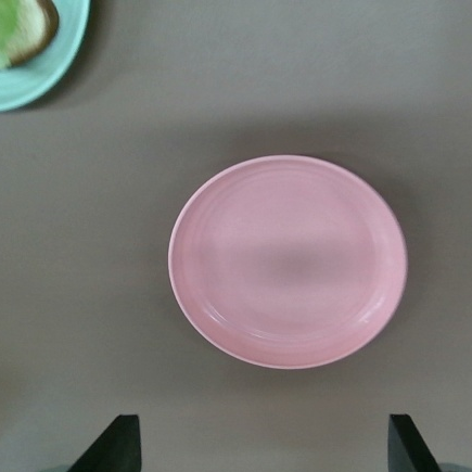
**Question:** teleop check: sideways distance from claw to the pink plate at 286,254 in cm?
**Answer:** Right: 0.5 cm.

**Question:** Up or down relative to the camera picture to get the arm pointing at the pink plate at 286,254?
1) down
2) up
**Answer:** 2

**Question:** If the end effector travels 50 cm straight along where it's pointed, does it stop short of the pink plate at 286,254?
1) No
2) Yes
**Answer:** 1

